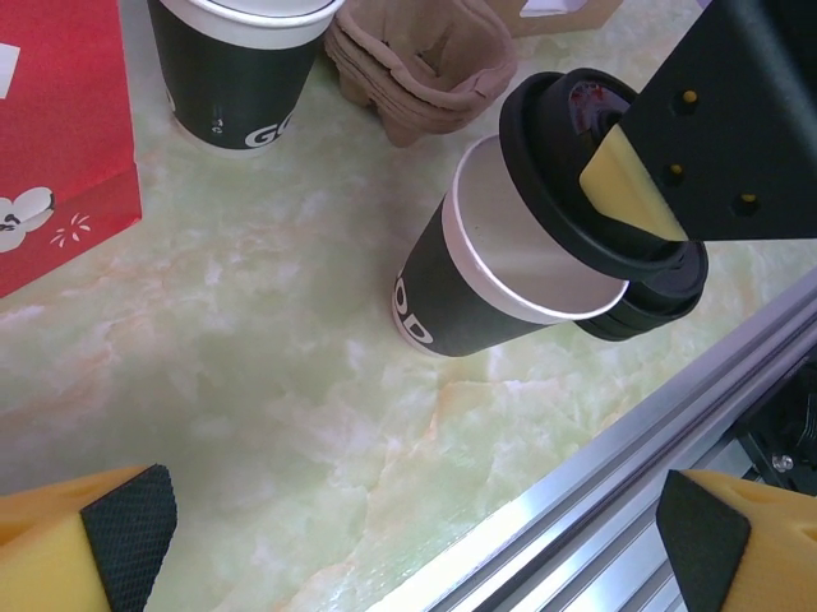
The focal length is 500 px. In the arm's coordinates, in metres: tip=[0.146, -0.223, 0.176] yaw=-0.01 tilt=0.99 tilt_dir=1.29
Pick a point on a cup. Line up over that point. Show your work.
Cup: at (487, 279)
Going straight down, the gripper lands at: (282, 500)
Error right in the image ≈ 0.051 m
Error up in the image ≈ 0.075 m
Image right, in the arm's axes = (cos(yaw), sin(yaw)) = (cos(-0.01), sin(-0.01)) = (1.000, -0.010)
Image up, in the arm's axes = (-sin(yaw), cos(yaw)) = (0.010, 1.000)
Move = error right * image right + error up * image up = 0.051 * (1.000, -0.010) + 0.075 * (0.010, 1.000) = (0.052, 0.074) m
Goal = tip + move = (0.146, -0.223) + (0.052, 0.074) = (0.198, -0.149) m
Distance to move = sqrt(0.052^2 + 0.074^2) = 0.090 m
Lined up before the move (within 0.02 m)? 0.090 >= 0.02, so no
